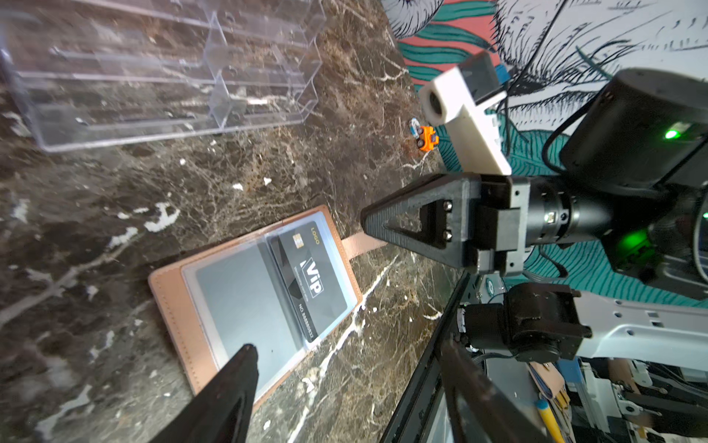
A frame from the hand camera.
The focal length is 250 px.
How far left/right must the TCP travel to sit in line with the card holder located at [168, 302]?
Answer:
It's 10.1 centimetres to the left.
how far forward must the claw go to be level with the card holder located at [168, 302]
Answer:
About 4.1 centimetres along the axis.
